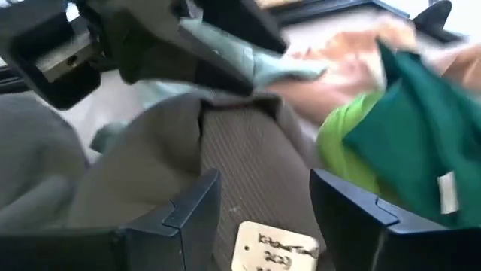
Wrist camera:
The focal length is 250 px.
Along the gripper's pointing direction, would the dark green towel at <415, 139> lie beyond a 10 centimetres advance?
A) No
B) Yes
A) No
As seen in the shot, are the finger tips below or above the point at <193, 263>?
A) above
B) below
A) above
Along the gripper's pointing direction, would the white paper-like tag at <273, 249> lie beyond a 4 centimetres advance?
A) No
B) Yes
A) No
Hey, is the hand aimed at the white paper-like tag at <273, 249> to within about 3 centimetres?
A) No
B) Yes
A) No
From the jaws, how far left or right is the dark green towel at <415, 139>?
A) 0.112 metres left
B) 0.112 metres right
B) 0.112 metres right
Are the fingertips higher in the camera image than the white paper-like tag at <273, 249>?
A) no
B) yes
B) yes
